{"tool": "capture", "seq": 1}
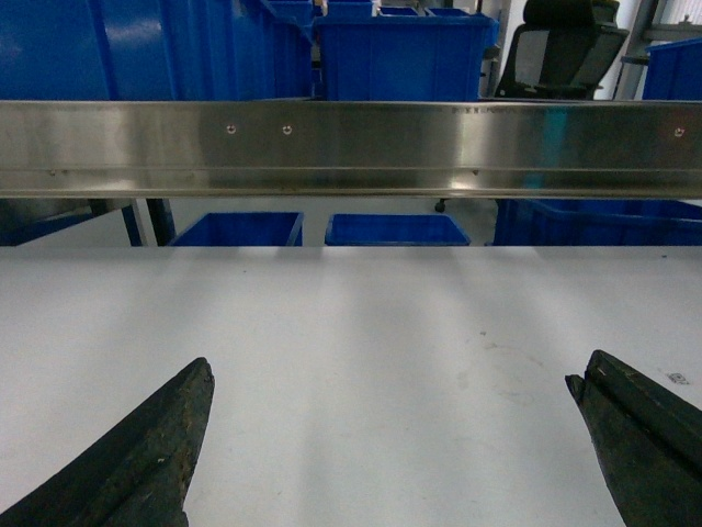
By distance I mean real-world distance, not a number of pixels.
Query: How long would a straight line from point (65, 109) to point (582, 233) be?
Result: Approx. 827 millimeters
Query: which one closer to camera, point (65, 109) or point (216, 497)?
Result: Point (216, 497)
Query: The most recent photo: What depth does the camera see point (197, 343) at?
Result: Approx. 408 millimeters
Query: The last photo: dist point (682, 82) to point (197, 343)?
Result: Approx. 1366 millimeters
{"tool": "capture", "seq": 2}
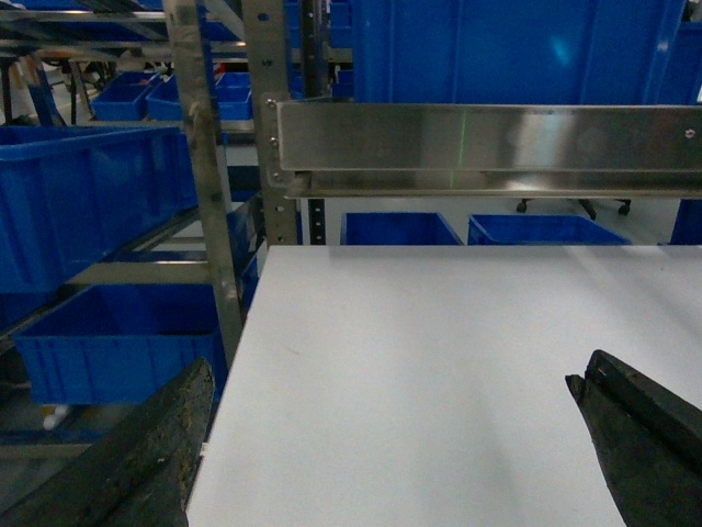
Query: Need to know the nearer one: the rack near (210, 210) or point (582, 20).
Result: Point (582, 20)
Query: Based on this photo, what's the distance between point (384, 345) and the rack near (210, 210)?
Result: Approx. 362 millimeters
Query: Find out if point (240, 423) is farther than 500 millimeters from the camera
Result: No
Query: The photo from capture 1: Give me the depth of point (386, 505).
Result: Approx. 274 millimeters
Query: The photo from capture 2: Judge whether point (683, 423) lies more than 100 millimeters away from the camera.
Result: No
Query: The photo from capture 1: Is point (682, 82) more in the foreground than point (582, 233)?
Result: No
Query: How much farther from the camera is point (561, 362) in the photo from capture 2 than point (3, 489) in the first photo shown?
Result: 122 millimeters
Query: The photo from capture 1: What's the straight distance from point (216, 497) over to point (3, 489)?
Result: Approx. 138 millimeters
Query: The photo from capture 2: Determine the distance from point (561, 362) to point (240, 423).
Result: Approx. 286 millimeters
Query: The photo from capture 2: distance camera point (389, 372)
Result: Approx. 400 millimeters
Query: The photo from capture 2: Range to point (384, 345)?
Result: Approx. 431 millimeters
